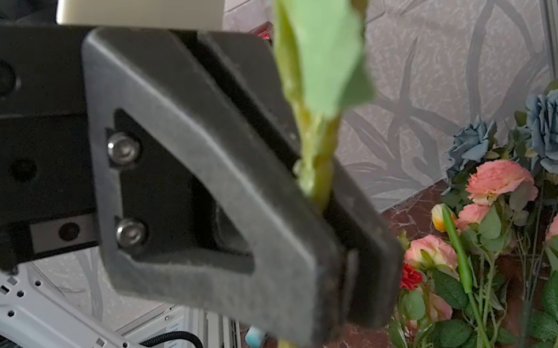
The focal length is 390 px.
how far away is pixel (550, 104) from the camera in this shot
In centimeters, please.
Approximately 47.4 centimeters.
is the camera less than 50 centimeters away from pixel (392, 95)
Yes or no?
No.
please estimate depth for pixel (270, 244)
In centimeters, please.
Approximately 6.2 centimeters.
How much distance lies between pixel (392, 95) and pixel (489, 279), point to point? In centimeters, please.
Approximately 34.5 centimeters.
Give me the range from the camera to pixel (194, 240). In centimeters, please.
Approximately 10.8 centimeters.
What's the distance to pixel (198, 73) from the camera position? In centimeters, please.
Approximately 8.4 centimeters.
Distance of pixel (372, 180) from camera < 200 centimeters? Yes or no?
Yes.
